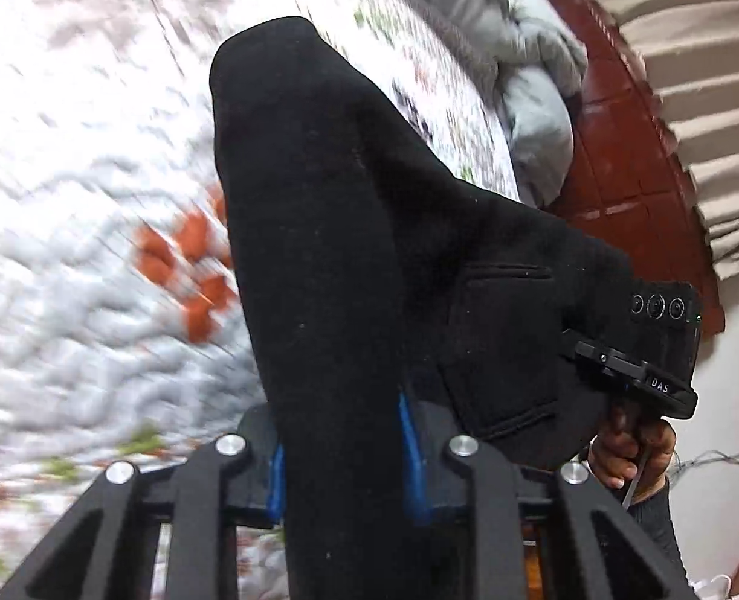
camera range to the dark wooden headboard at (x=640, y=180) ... 91.4 centimetres
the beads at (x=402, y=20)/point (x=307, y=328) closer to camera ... beads not found
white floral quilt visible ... yes
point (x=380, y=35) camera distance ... 40.2 centimetres
